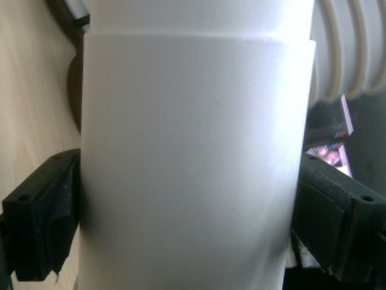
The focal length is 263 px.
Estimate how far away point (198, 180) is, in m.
0.061
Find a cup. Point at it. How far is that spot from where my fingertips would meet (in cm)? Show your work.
Where the fingertips would meet: at (177, 160), depth ≈ 11.2 cm
Cup: at (191, 163), depth ≈ 6.1 cm
Forward = object depth - fingertip depth = 6.1 - 11.2 = -5.1 cm
Right of the fingertips ≈ -0.1 cm
Down from the fingertips ≈ -0.2 cm
Total distance = sqrt(forward^2 + right^2 + down^2) = sqrt((-5.1)^2 + (-0.1)^2 + (-0.2)^2) = 5.1 cm
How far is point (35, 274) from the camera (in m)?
0.065
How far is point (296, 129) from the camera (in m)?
0.068
